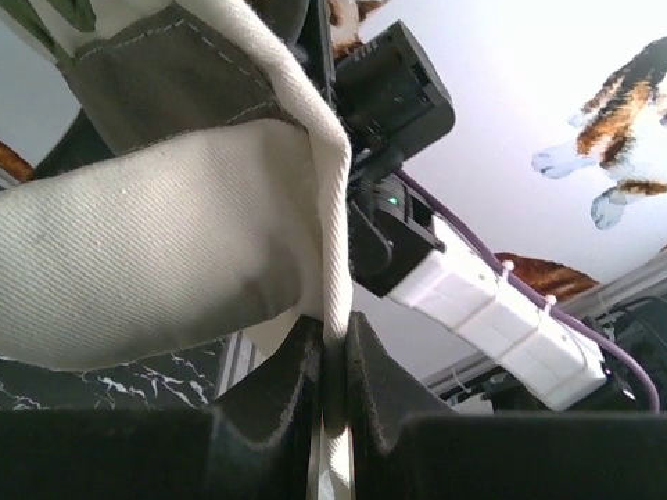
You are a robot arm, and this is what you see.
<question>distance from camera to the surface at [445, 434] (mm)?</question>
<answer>Approx. 33 millimetres</answer>
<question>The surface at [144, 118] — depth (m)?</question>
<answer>Approx. 0.185 metres</answer>
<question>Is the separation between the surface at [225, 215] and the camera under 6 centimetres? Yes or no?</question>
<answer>No</answer>
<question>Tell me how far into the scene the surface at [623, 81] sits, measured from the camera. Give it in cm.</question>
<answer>Approx. 59.5 centimetres</answer>
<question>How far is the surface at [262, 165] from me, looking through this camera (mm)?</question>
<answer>Approx. 132 millimetres</answer>
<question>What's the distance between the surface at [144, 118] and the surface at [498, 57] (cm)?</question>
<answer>Approx. 49.6 centimetres</answer>
